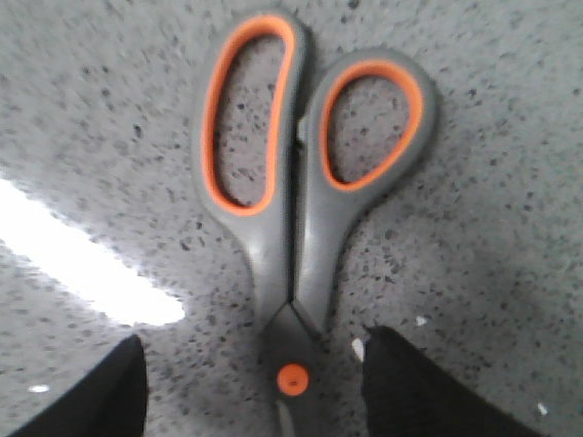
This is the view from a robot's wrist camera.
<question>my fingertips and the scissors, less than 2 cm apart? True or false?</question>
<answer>false</answer>
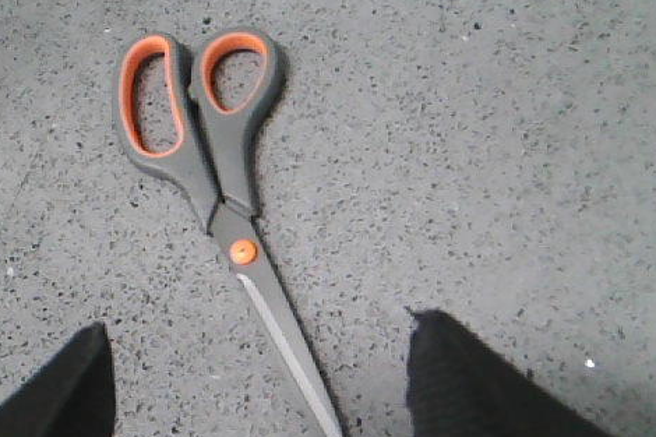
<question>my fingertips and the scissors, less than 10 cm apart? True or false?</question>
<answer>false</answer>
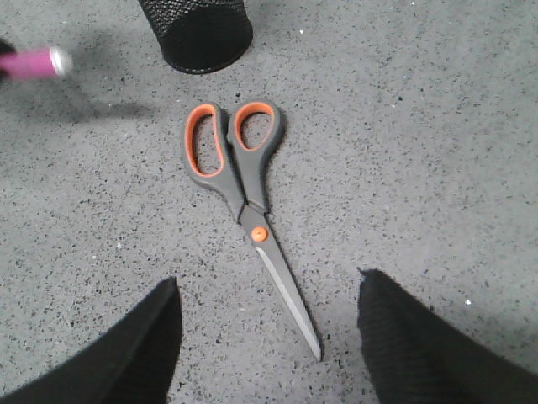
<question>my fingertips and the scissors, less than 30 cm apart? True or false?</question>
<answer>true</answer>
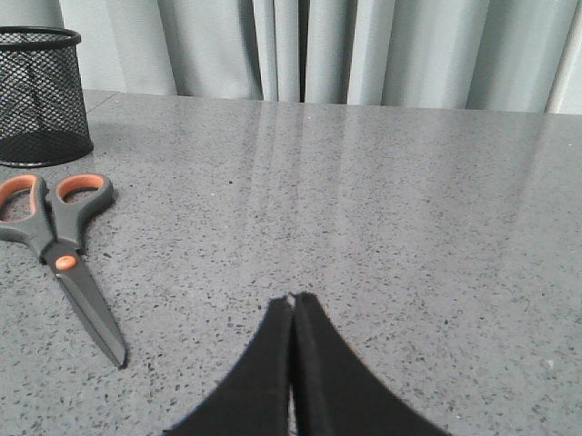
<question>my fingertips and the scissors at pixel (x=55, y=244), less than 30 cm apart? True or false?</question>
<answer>true</answer>
